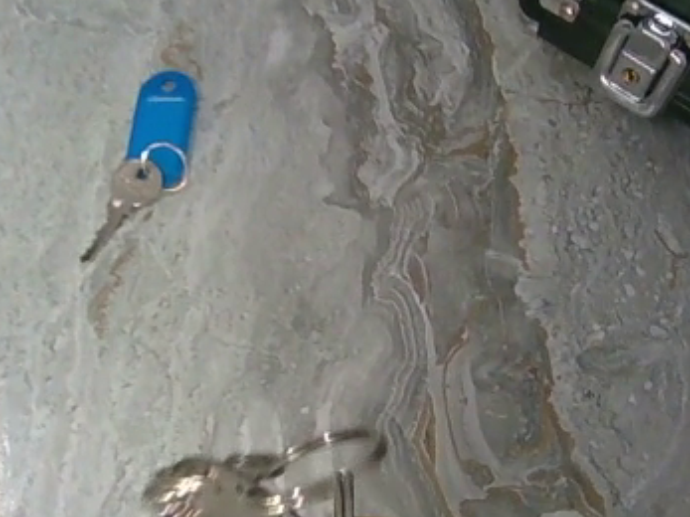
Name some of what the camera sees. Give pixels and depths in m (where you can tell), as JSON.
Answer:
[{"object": "blue key", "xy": [150, 142], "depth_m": 0.277}, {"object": "keyring", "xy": [181, 490]}]

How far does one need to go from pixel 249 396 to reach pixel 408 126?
0.11 m

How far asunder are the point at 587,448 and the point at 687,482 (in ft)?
0.10

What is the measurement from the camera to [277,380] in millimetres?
249

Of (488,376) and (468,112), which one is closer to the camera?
(488,376)

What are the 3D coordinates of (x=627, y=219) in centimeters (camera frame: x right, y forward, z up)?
(9.5, 26.4, 1.3)

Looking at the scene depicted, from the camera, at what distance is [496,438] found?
0.24m

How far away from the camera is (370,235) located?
10.46 inches

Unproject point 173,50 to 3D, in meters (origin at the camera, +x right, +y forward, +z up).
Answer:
(-0.066, 0.297, 0.080)

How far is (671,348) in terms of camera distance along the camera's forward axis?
24.7cm

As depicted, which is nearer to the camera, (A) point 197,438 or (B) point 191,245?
(A) point 197,438

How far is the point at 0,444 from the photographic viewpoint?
245 millimetres

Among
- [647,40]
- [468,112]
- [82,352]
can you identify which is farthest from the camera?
[468,112]

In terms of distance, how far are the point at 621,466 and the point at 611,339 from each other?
40 millimetres

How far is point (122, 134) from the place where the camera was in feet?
0.94

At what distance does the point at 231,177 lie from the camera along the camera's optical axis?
276 mm

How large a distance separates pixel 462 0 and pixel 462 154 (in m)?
0.07

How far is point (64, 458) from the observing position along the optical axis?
24.2 cm
